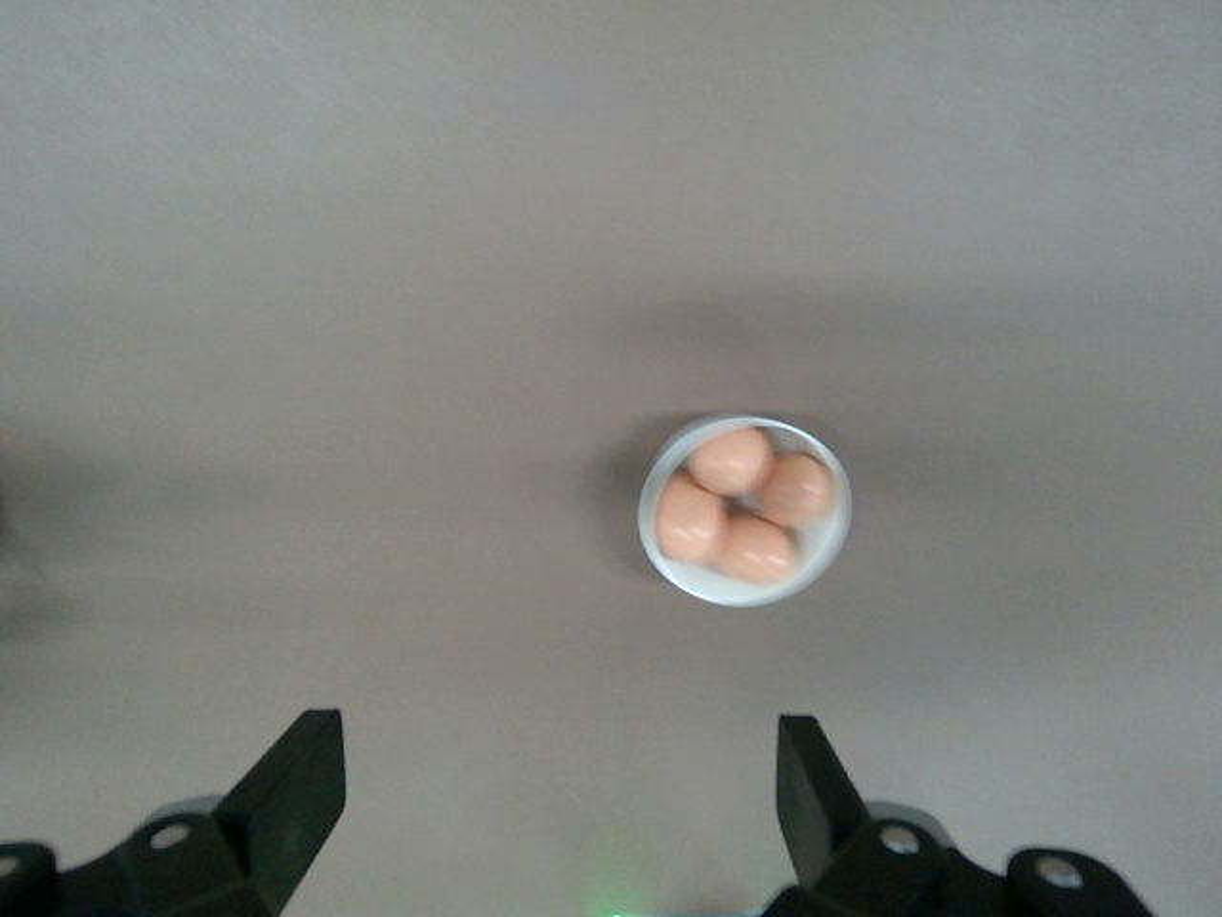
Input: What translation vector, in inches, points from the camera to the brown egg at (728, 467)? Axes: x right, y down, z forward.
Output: (2.5, 0.1, 16.4)
